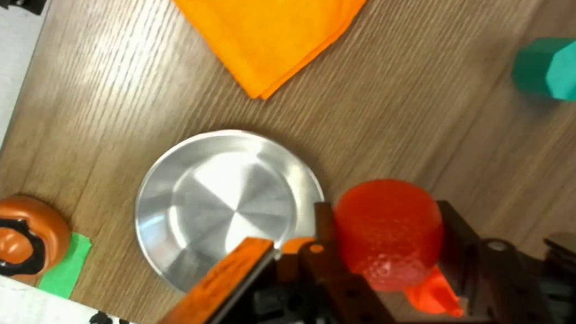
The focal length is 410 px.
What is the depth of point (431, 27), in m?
0.287
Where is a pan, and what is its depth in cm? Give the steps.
Location: (224, 196)
Opposite edges: (137, 237), (303, 162)
Apparent size = √((303 − 137)² + (237 − 162)²) = 182 px
Actual size ≈ 13.2 cm
Distance from the camera = focal length × actual size / apparent size = 410 × 13.2 / 182 = 29.7 cm
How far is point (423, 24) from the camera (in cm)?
28.6
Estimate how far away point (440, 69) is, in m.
0.299
